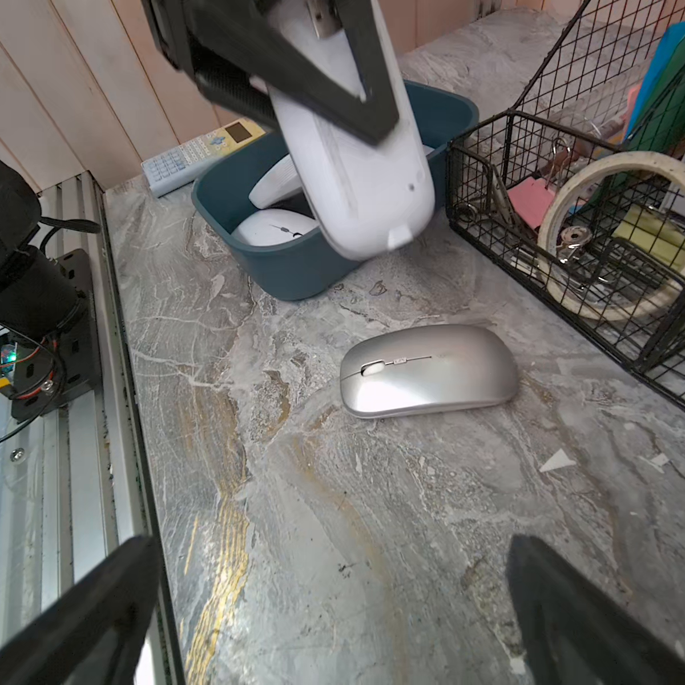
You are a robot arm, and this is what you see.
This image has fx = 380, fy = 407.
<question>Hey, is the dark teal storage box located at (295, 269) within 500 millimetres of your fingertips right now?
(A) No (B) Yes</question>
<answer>(B)</answer>
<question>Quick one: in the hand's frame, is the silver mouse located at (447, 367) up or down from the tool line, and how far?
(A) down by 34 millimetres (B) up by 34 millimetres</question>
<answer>(A)</answer>
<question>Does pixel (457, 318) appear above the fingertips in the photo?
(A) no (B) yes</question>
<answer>(B)</answer>
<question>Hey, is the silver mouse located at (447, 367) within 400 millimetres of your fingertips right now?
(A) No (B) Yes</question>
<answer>(B)</answer>
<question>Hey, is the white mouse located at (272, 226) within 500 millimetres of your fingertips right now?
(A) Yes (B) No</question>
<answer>(A)</answer>
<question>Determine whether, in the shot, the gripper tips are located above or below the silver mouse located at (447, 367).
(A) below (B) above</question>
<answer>(A)</answer>
